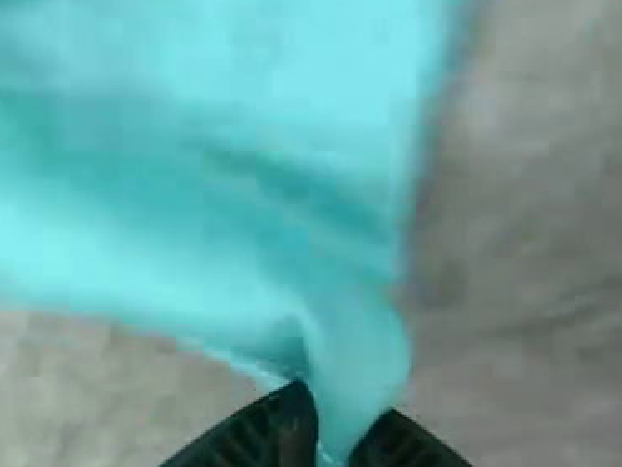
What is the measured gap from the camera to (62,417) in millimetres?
168

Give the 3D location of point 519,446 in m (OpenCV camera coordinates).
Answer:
(0.049, 0.050, 0.171)

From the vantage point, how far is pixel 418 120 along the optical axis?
0.150 metres

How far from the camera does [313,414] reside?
0.127 metres

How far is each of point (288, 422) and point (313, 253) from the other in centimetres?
4.0

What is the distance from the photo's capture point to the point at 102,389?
0.167m

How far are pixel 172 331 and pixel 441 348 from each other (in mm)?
59

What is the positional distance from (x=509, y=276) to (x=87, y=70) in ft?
0.310

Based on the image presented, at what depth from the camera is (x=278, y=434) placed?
0.116 m

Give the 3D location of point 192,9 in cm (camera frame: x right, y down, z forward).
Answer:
(-2.1, -4.0, 14.1)

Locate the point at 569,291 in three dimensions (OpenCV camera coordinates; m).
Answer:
(0.057, 0.013, 0.162)

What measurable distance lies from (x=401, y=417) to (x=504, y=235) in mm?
54

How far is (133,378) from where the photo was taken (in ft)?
0.546

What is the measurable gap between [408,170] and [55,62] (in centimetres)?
6.9

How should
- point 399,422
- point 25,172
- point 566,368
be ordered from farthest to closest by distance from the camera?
point 566,368 > point 25,172 > point 399,422

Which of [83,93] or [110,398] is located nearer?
[83,93]

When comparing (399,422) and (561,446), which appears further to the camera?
(561,446)

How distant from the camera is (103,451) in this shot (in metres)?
0.170

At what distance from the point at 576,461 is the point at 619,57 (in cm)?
9.3

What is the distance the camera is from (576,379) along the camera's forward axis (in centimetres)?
16.7

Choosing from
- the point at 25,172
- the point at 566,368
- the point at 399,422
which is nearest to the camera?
the point at 399,422

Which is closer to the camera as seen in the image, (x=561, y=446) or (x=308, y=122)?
(x=308, y=122)

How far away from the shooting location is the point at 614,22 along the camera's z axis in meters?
0.149
